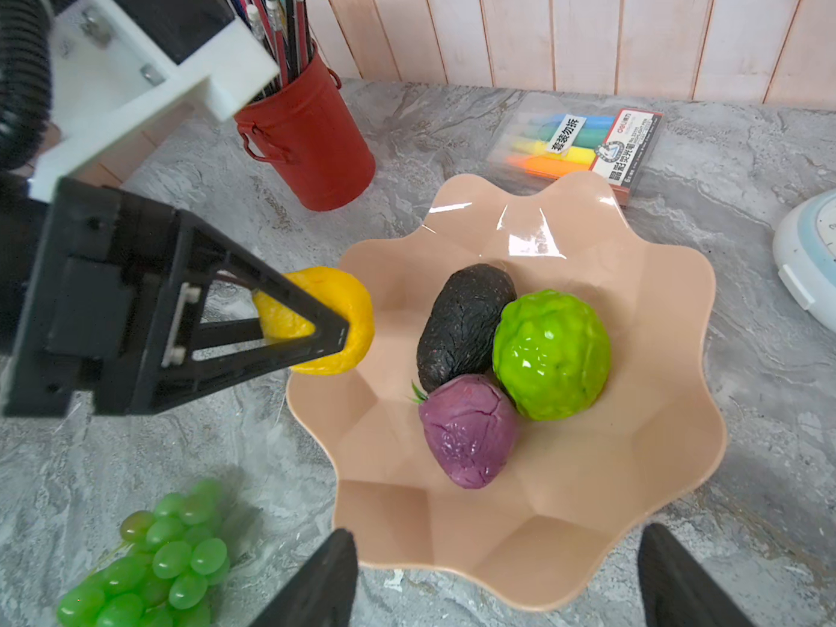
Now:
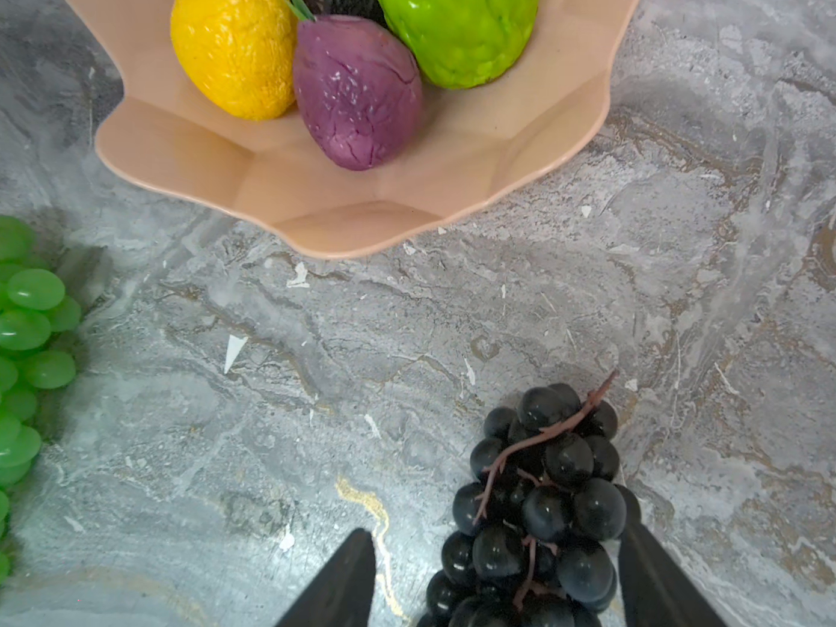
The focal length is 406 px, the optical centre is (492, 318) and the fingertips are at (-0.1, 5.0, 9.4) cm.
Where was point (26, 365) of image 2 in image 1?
[179, 618]
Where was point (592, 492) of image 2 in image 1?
out of view
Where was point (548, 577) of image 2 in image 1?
out of view
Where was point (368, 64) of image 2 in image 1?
[459, 416]
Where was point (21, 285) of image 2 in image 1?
[202, 553]
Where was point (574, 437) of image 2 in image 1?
out of view
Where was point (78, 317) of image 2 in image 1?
[226, 574]
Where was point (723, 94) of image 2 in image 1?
[805, 480]
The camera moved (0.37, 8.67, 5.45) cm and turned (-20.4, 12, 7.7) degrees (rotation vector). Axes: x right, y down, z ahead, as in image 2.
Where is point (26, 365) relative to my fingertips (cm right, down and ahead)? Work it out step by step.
In image 1: (179, 618)
Lens distortion: small, but non-square pixels can throw off triangulation
Depth by eye ≈ 19.3 cm
Right of the camera = (x - centre x) * depth / focal length = (26 - 492) * 19.3 / 406 = -22.2 cm
Down from the camera = (y - centre y) * depth / focal length = (365 - 318) * 19.3 / 406 = 2.2 cm
Offset = (right, down, depth) - fingertips = (-22.2, 2.2, 19.3) - (-0.1, 5.0, 9.4) = (-22.1, -2.8, 9.9) cm
Between the fingers? no
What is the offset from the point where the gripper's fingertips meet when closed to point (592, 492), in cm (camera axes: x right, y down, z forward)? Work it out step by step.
In image 1: out of view, so can't triangulate
Depth by eye ≈ 13.8 cm
Right of the camera ≈ 3.4 cm
Down from the camera ≈ 5.6 cm
Offset = (right, down, depth) - fingertips = (3.4, 5.6, 13.8) - (-0.1, 5.0, 9.4) = (3.5, 0.6, 4.4) cm
Between the fingers? no
